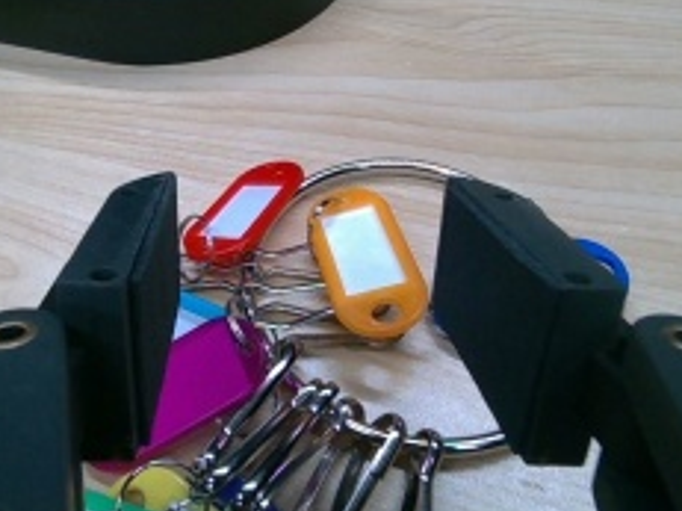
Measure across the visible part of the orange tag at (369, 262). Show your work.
Actual span: about 2.2 cm
Opposite edges: (325, 283), (408, 245)
Span in pixels = sqrt((408 - 325)^2 + (283 - 245)^2) = 91 px
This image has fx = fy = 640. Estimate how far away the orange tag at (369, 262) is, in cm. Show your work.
Depth = focal length * actual span / span in pixels = 640 * 2.2 / 91 = 15.5 cm
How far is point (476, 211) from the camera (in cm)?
9.1
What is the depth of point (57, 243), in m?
0.18
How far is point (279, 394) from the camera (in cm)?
14.4
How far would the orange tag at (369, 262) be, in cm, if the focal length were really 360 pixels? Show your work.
Depth = focal length * actual span / span in pixels = 360 * 2.2 / 91 = 8.7 cm
